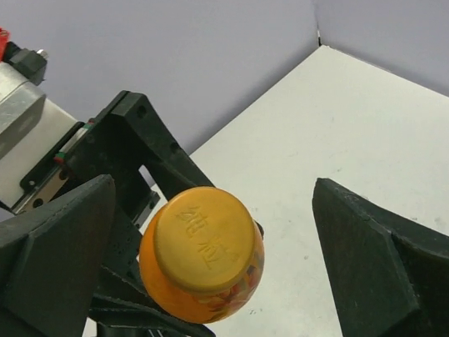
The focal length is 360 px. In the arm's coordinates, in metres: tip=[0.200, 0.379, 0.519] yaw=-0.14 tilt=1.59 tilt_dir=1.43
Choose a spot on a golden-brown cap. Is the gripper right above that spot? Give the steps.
Golden-brown cap: pixel (207, 238)
Going straight down, the gripper lands: below the image
Gap right in the image ≈ -0.003 m
Gap up in the image ≈ -0.024 m (as if seen from straight overhead; perspective puts the point's pixel above the landing spot)
Image right, in the arm's axes = (cos(yaw), sin(yaw)) = (cos(-0.14), sin(-0.14)) = (0.990, -0.140)
Image up, in the arm's axes = (-sin(yaw), cos(yaw)) = (0.140, 0.990)
Move = gap right · image right + gap up · image up = -0.003 · (0.990, -0.140) + (-0.024) · (0.140, 0.990) = (-0.006, -0.023) m
Goal = tip + move = (0.200, 0.379) + (-0.006, -0.023) = (0.194, 0.356) m
Length of the move = √((-0.006)² + (-0.023)²) = 0.024 m
Lined up (within 0.02 m)? 0.024 ≥ 0.02, so no
